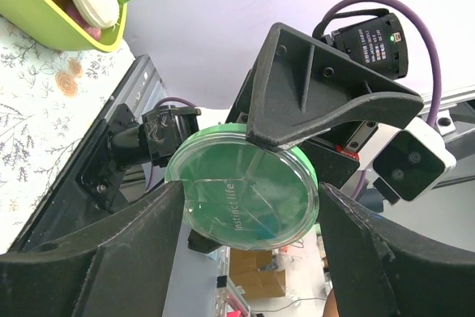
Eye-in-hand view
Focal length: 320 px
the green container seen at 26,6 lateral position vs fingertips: Left by 246 millimetres.
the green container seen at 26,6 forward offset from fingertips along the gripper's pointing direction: 254 millimetres.
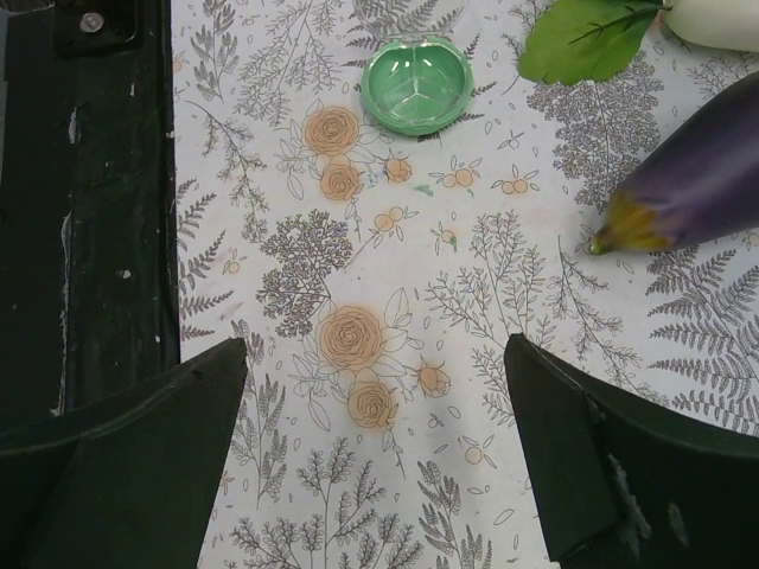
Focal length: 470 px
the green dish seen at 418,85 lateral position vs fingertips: Right by 27 millimetres.
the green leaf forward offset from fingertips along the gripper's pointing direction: 252 millimetres.
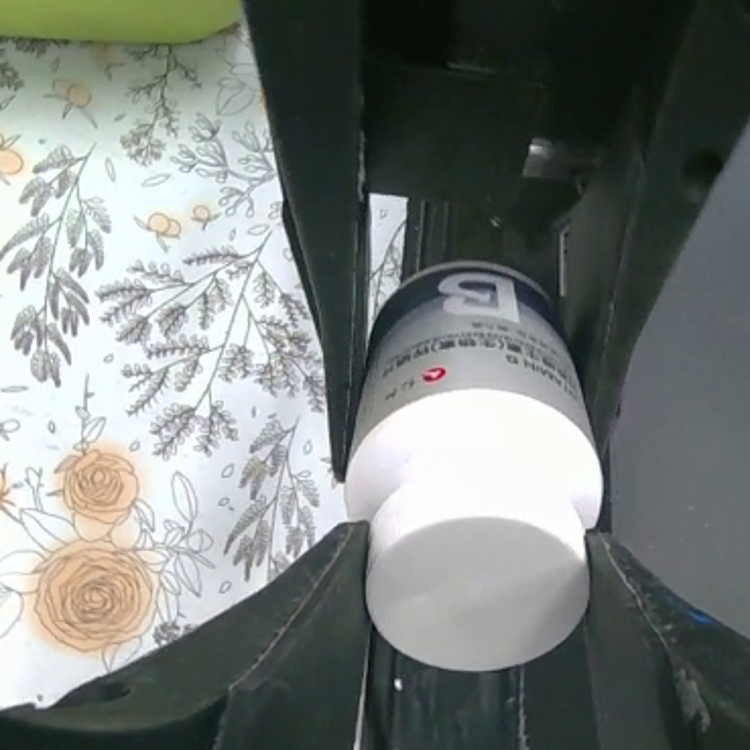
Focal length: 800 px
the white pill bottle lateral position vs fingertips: Left by 1 millimetre.
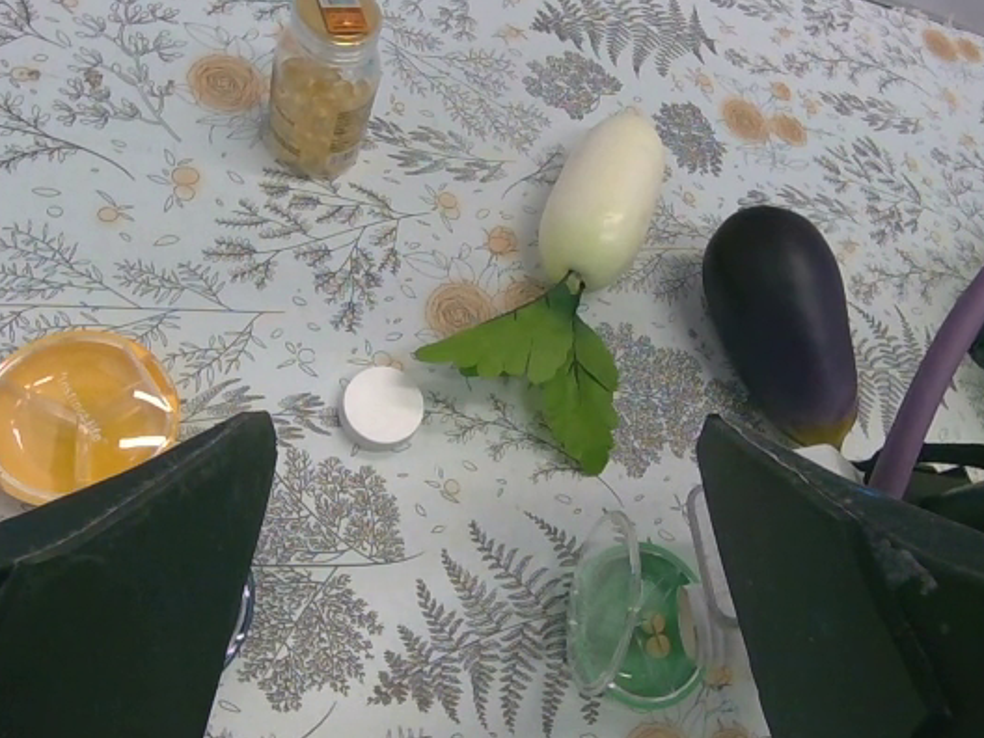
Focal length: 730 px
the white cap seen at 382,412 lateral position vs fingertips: Left by 51 millimetres.
